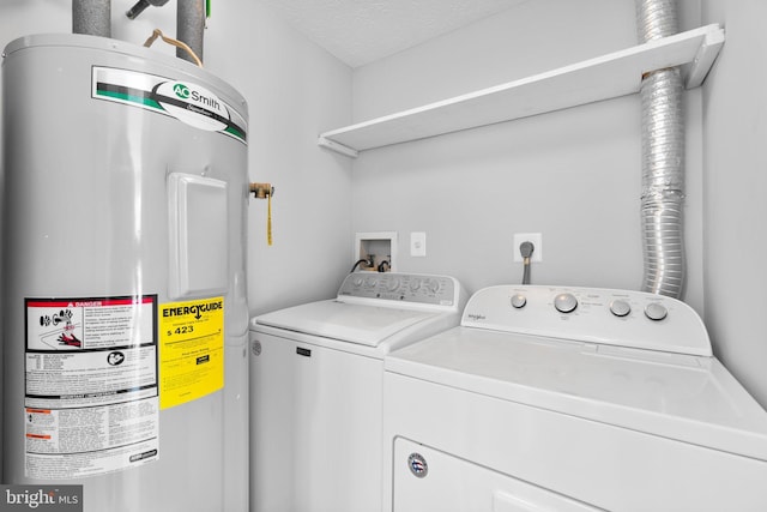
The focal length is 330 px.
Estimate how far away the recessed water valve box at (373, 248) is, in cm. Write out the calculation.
Opposite edges: (354, 251), (397, 251)
True size ~ 25.0 cm
Size in the image = 397 - 354 = 43 px
Depth = focal length * true size / size in the image = 330 * 25.0 / 43 = 191.9 cm
